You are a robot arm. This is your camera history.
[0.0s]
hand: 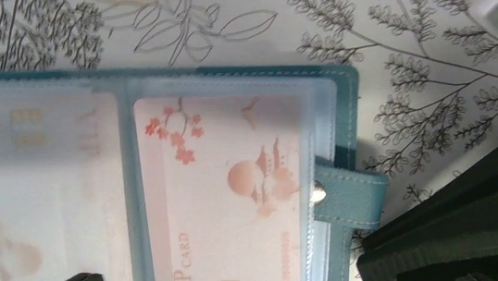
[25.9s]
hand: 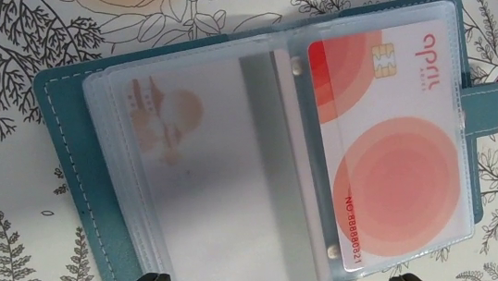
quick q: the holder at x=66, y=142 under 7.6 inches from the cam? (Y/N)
Y

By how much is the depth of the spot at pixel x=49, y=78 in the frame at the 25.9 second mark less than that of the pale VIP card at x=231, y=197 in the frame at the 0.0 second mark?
1.0 inches

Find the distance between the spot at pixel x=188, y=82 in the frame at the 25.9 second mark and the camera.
about 4.8 inches

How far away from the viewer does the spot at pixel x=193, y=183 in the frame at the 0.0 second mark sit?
about 5.5 inches

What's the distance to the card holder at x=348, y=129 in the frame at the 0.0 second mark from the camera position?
about 6.0 inches

